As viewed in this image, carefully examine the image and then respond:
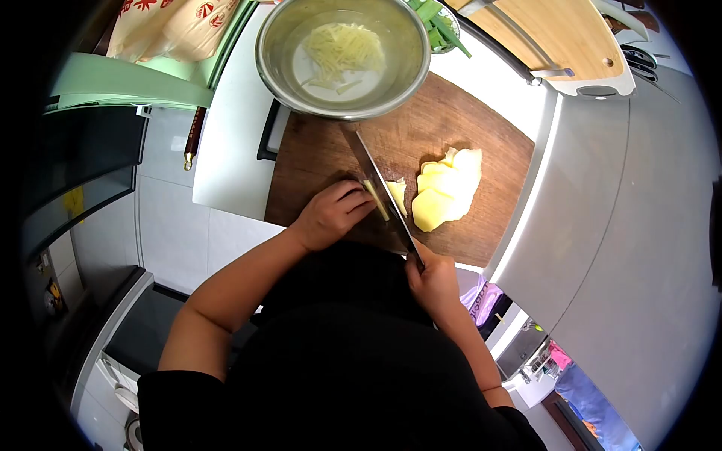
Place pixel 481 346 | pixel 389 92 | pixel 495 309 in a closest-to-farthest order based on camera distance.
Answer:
1. pixel 389 92
2. pixel 481 346
3. pixel 495 309

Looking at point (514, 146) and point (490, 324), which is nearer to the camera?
point (514, 146)

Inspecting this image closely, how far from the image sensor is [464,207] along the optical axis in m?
0.343

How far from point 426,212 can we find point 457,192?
5.6 centimetres

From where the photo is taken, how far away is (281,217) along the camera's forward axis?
320 mm

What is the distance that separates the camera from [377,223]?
363 millimetres

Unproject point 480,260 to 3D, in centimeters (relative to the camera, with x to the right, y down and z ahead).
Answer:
(22.2, 5.8, 45.3)

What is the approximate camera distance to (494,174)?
0.375 metres

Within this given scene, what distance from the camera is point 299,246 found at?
294 millimetres

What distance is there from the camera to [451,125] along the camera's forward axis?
322mm

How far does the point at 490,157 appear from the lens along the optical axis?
0.358m

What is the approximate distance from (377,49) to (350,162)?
0.172m

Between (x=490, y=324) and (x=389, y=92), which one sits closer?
(x=389, y=92)

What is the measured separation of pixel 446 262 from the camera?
0.909ft

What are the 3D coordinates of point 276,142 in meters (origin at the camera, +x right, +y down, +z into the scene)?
(-0.148, -0.136, 0.302)

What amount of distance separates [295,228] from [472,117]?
329 millimetres

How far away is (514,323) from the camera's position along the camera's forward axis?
1438 mm

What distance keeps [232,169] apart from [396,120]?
0.827ft

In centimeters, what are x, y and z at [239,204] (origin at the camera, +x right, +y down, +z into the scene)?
(-20.7, -4.4, 30.7)

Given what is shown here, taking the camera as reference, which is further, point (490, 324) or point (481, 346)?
point (490, 324)

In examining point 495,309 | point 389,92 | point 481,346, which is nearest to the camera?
point 389,92

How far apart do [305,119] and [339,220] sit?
14.5 centimetres

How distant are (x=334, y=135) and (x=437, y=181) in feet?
0.520
